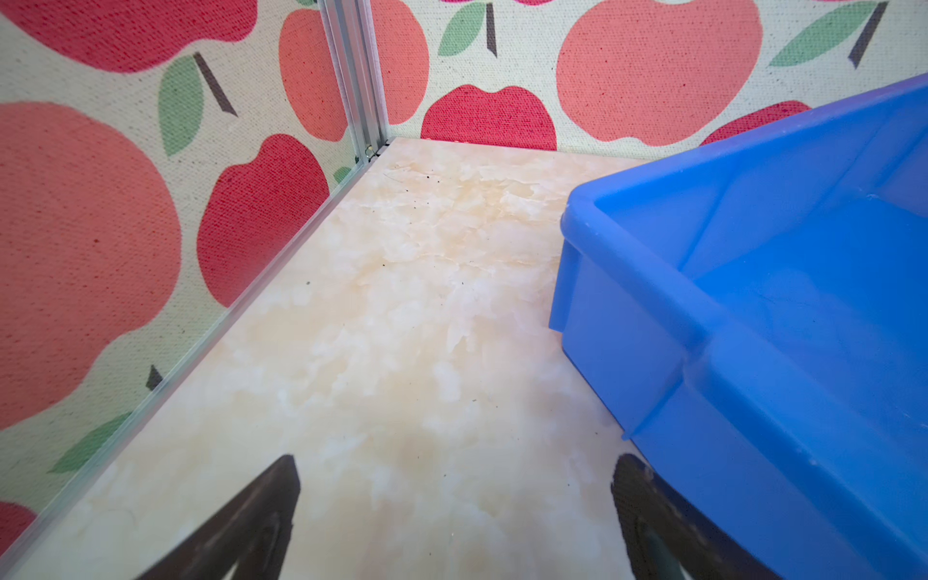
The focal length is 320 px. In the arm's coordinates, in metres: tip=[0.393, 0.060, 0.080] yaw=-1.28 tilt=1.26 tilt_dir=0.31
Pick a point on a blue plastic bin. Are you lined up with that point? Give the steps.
Blue plastic bin: pixel (674, 311)
Spot straight below the gripper: (463, 527)
Offset right in the picture ≈ 0.068 m
Offset up in the picture ≈ 0.033 m
Picture right, in the arm's axes = (cos(yaw), sin(yaw)) = (cos(-1.28), sin(-1.28)) = (0.287, -0.958)
Picture up, in the arm's axes = (-sin(yaw), cos(yaw)) = (0.958, 0.287)
Move = offset right × picture right + offset up × picture up = 0.068 × (0.287, -0.958) + 0.033 × (0.958, 0.287) = (0.051, -0.056) m
Goal = tip + move = (0.393, 0.060) + (0.051, -0.056) = (0.444, 0.004) m
Length of the move = √(0.051² + (-0.056)²) = 0.076 m
Lined up (within 0.02 m)? 0.076 ≥ 0.02, so no
